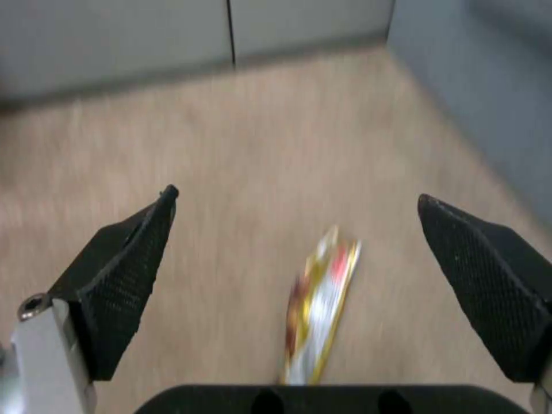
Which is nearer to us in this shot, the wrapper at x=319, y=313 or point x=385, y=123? The closer one is the wrapper at x=319, y=313.
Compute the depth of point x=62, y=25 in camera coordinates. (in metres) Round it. 0.54 m from the camera.
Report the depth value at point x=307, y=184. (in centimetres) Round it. Roughly 45 cm from the viewpoint.
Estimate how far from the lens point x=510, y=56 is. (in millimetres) I'd say 396 mm.
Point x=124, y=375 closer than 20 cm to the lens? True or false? False.
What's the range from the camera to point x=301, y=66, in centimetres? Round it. Its depth is about 67 cm.
